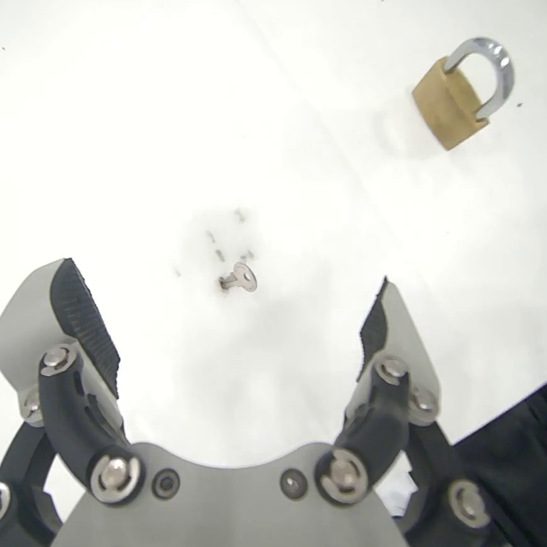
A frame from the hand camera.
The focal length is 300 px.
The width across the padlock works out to 4 cm.
